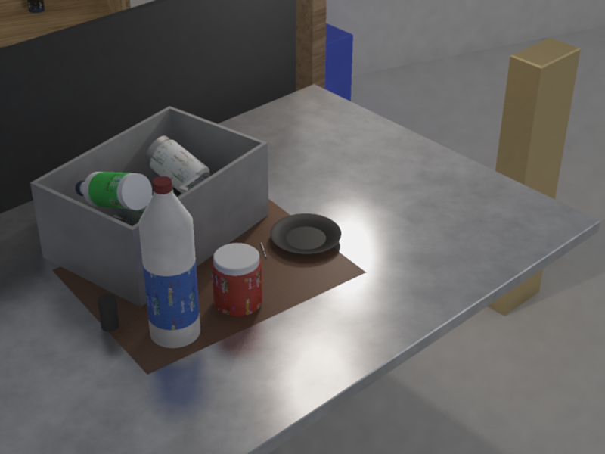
Looking through the camera, the jar at (175, 163) is about 2.01 metres away.
How much farther point (283, 128) is than the cylinder at (108, 312) from the camera: 0.64 metres.
Looking through the camera, the plate at (305, 233) is about 2.04 metres away.
The distance separating the bottle at (116, 190) and point (283, 128) is roughly 0.69 metres.
Of point (194, 155) and the bottle at (116, 190), the more remote from the camera is point (194, 155).
The picture puts point (164, 132) at a depth of 2.13 metres.
In the real scene, the plate at (305, 233) and point (164, 132) are separated by 0.38 metres, point to point.
As far as I can tell, point (259, 210) is 2.07 metres from the camera.
